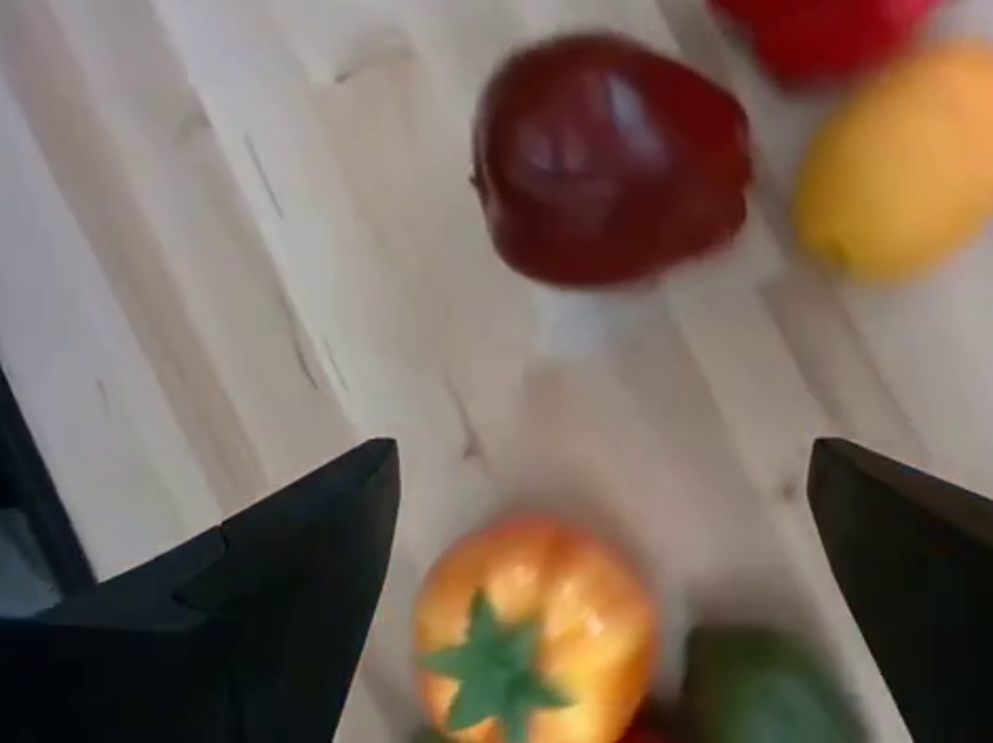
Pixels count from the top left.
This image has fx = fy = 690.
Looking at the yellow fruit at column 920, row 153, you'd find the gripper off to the left in this shot.
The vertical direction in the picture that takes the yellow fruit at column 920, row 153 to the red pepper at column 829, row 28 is up.
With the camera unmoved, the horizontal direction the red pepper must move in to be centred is left.
